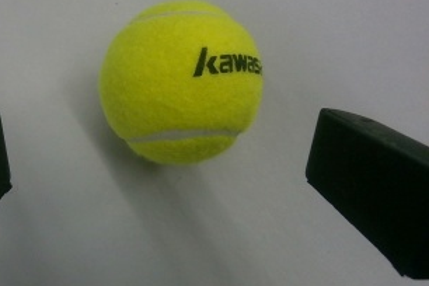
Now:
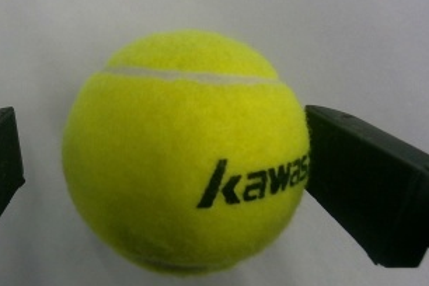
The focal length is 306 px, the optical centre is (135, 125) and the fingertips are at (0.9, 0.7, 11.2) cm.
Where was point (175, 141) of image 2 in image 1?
[176, 40]
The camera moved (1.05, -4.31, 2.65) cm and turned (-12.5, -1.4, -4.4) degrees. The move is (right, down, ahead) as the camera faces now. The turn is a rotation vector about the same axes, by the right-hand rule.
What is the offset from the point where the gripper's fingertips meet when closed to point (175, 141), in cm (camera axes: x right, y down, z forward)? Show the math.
Match in image 1: (176, 40)
Lens distortion: small
With the camera's turn undone = (176, 40) rotated by (12.5, 1.4, 4.4) degrees = (197, -34)
Disparity in y = -34 - 141 = -175 px
Pixels from centre = -34 - 125 = -159 px
Depth = (focal length * move down - pixels from centre * move ahead) / disparity = (306 * (-4.31) - (-159) * 2.65) / (-175) = (-1318.86 - (-421.35)) / (-175) = -897.51 / (-175) = 5.1 cm
Right of the camera = (x - centre x) * depth / focal length = (175 - 135) * 5.1 / 306 = 0.7 cm
Down from the camera = (y - centre y) * depth / focal length = (141 - 125) * 5.1 / 306 = 0.3 cm
From the fingertips = (right, down, depth) - fingertips = (0.7, 0.3, 5.1) - (0.9, 0.7, 11.2) = (-0.2, -0.4, -6.1) cm
Between the fingers? no
